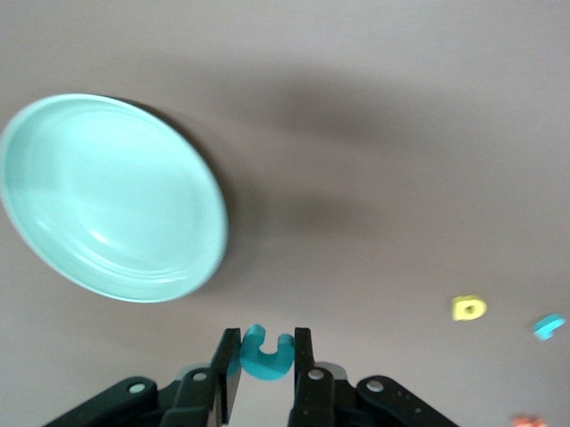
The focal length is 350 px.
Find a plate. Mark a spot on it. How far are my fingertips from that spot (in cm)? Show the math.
Where the fingertips would meet: at (266, 347), depth ≈ 16.4 cm
Plate: at (109, 195), depth ≈ 31.6 cm
Ahead = object depth − fingertip depth = 31.6 − 16.4 = 15.2 cm
Right of the fingertips ≈ -15.3 cm
Down from the fingertips ≈ -8.3 cm
Total distance = √(ahead² + right² + down²) = √(15.2² + (-15.3)² + (-8.3)²) = 23.1 cm
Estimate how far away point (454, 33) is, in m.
0.23
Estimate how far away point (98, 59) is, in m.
0.26
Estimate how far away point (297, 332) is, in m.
0.15
